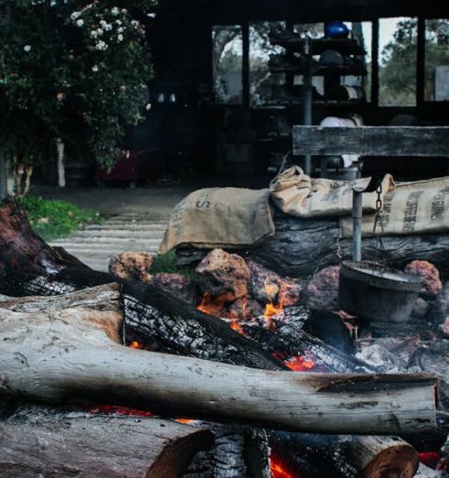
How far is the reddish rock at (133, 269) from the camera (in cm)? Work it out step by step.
Endpoints: (108, 267), (150, 267)
True size ≈ 37.6 cm
Size in pixels = 150 - 108 = 42 px
Focal length ≈ 760 px
Depth = focal length · true size / size in pixels = 760 · 37.6 / 42 = 680.4 cm
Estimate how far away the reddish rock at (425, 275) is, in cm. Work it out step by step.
Endpoints: (412, 261), (439, 293)
True size ≈ 34.3 cm
Size in pixels = √((439 - 412)² + (293 - 261)²) = 42 px
Depth = focal length · true size / size in pixels = 760 · 34.3 / 42 = 620.7 cm
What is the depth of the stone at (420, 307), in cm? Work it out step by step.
Endpoints: (422, 297), (415, 318)
True size ≈ 17.3 cm
Size in pixels = √((422 - 415)² + (318 - 297)²) = 22 px
Depth = focal length · true size / size in pixels = 760 · 17.3 / 22 = 597.6 cm
